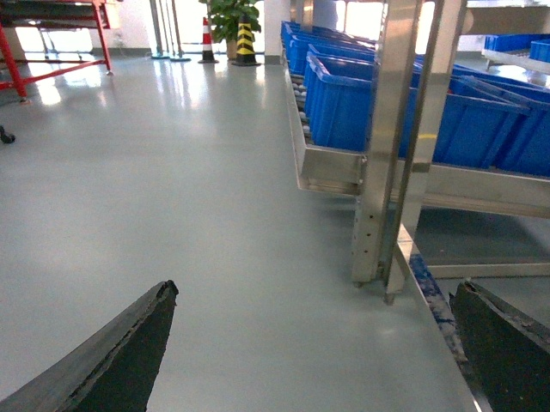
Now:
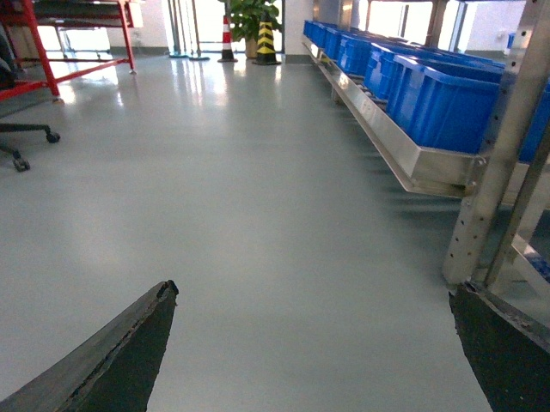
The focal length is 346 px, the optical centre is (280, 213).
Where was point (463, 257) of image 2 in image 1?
[361, 255]
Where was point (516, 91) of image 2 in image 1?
[381, 88]
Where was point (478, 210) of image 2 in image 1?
[366, 208]
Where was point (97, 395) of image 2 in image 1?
on the gripper
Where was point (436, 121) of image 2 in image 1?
[325, 120]
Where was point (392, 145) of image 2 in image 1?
[297, 144]
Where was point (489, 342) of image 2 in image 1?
on the gripper
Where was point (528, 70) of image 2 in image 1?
[386, 69]
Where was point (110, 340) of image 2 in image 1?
on the gripper
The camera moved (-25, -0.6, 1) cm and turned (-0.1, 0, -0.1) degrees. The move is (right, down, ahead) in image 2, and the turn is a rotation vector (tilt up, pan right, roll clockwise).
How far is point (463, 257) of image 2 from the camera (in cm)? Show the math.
In image 1: (361, 255)
Lens distortion: small
With the camera's turn undone = (361, 255) rotated by (0.1, 0, 0.1) degrees = (361, 255)
Disparity in x = 361 - 463 = -102 px
Pixels from centre = 361 - 280 = 81 px
Depth = (focal length · move right - pixels from centre · move ahead) / disparity = (346 · (-25) - 81 · 1) / (-102) = (-8650 - 81) / (-102) = -8731 / (-102) = 85.6 cm
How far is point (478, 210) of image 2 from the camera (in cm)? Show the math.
In image 1: (366, 208)
Lens distortion: small
With the camera's turn undone = (366, 208) rotated by (0.1, 0, 0.1) degrees = (366, 208)
Disparity in x = 366 - 478 = -112 px
Pixels from centre = 366 - 280 = 86 px
Depth = (focal length · move right - pixels from centre · move ahead) / disparity = (346 · (-25) - 86 · 1) / (-112) = (-8650 - 86) / (-112) = -8736 / (-112) = 78.0 cm
